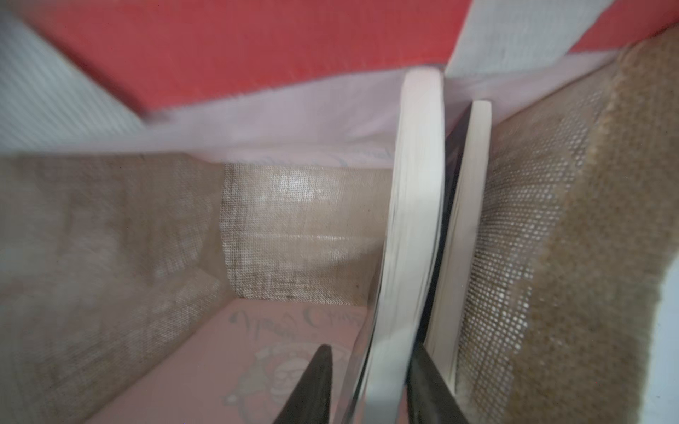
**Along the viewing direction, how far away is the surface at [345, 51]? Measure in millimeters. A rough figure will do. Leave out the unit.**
65

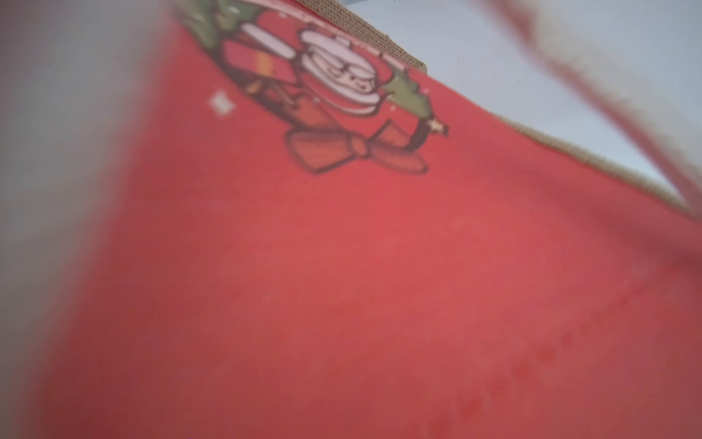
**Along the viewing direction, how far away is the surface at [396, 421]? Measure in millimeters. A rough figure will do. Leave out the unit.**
63

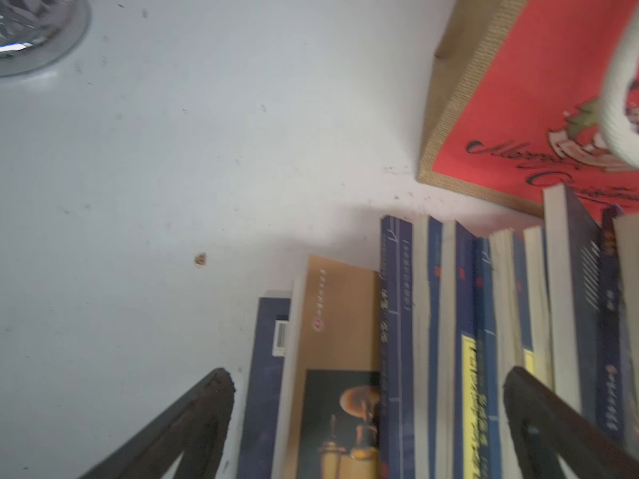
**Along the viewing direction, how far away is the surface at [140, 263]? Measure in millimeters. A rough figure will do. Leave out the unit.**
246

